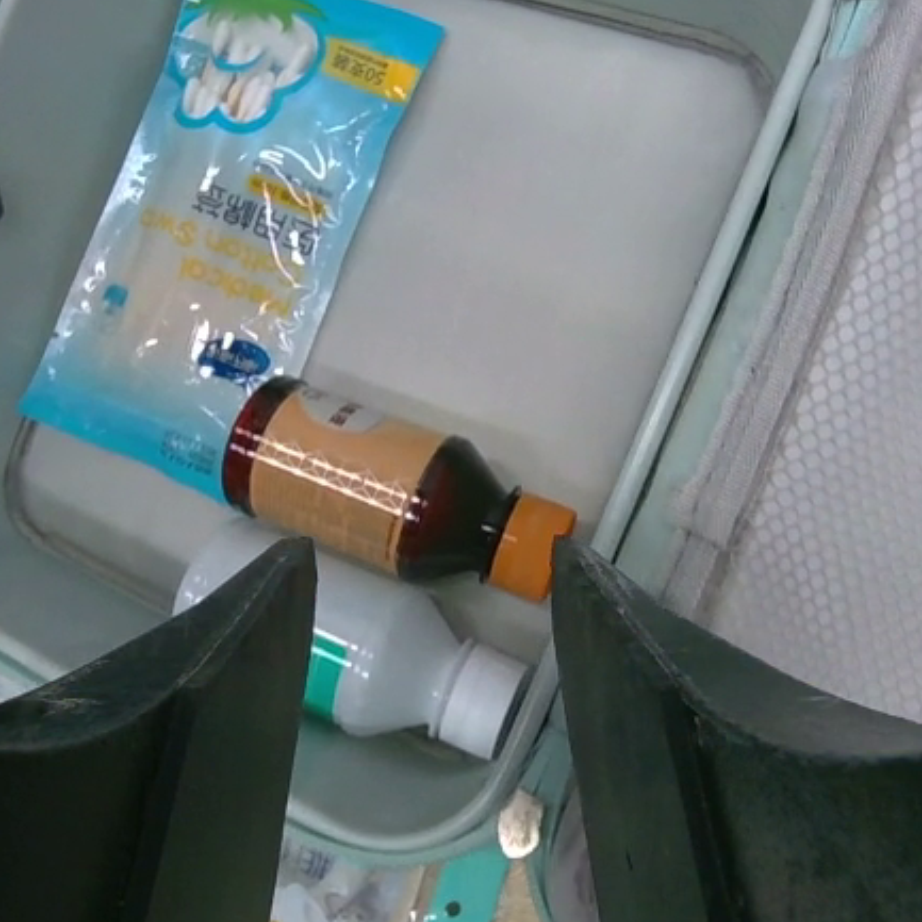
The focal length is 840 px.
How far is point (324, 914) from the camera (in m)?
0.268
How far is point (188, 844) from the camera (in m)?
0.075
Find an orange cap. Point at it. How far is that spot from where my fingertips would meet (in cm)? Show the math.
Where the fingertips would meet: at (428, 557), depth ≈ 14.9 cm
Orange cap: at (520, 569), depth ≈ 22.3 cm
Forward = object depth - fingertip depth = 22.3 - 14.9 = 7.4 cm
Right of the fingertips ≈ 2.4 cm
Down from the fingertips ≈ 1.2 cm
Distance = √(forward² + right² + down²) = √(7.4² + 2.4² + 1.2²) = 7.9 cm
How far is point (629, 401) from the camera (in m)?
0.260
